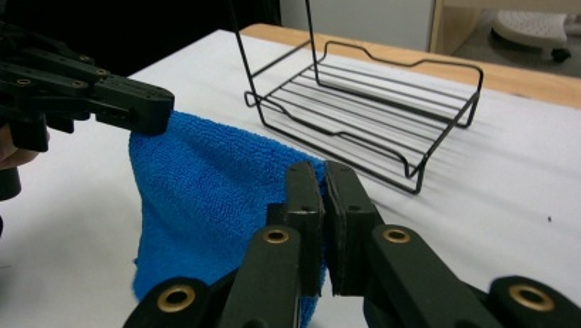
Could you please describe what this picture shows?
Black robotic grippers are holding a blue cloth over a white surface, with a black wire rack standing behind it.
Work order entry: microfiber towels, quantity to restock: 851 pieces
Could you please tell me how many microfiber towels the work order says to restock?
851 pieces
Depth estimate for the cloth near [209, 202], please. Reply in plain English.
Somewhere near 6.7 inches.
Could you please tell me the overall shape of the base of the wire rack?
The base of the wire rack is roughly rectangular.
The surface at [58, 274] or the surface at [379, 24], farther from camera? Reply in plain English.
It's the surface at [379, 24].
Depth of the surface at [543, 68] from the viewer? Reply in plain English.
It's about 54.9 inches away.
